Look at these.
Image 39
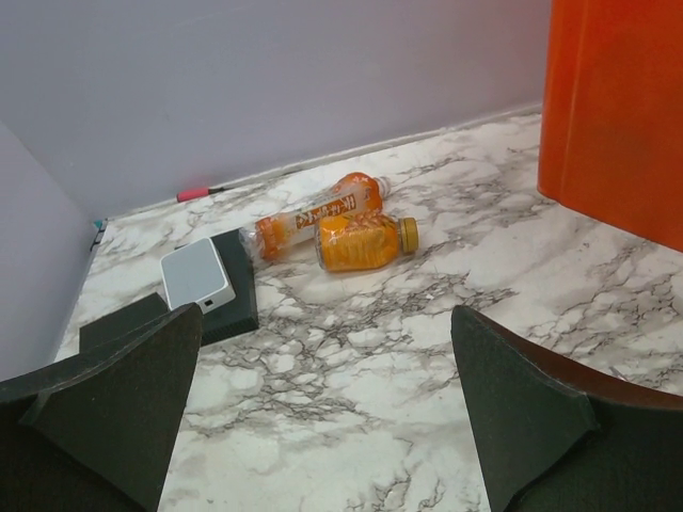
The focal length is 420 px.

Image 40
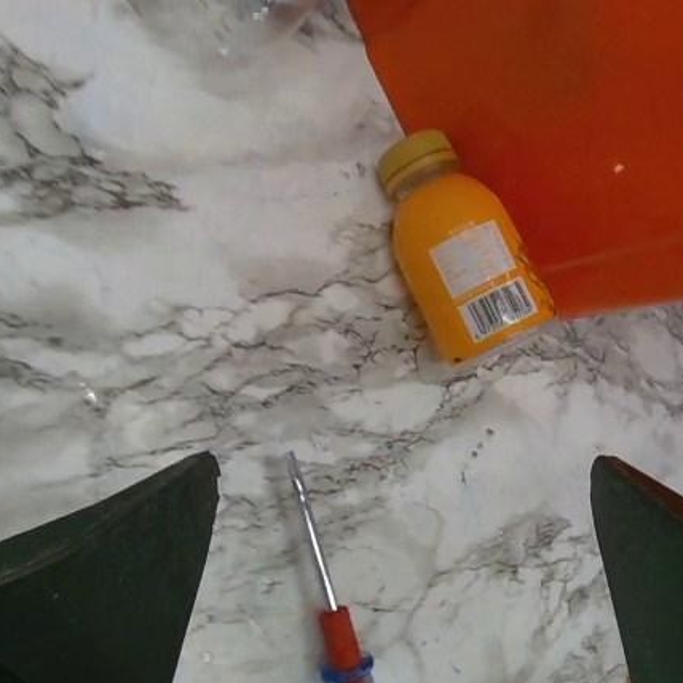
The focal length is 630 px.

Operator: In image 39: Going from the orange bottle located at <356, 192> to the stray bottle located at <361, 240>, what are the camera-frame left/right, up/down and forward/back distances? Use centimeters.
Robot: Right: 0.3 centimetres; down: 6.4 centimetres; back: 5.9 centimetres
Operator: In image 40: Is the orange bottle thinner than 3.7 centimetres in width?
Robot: Nope
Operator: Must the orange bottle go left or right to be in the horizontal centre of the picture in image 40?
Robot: Left
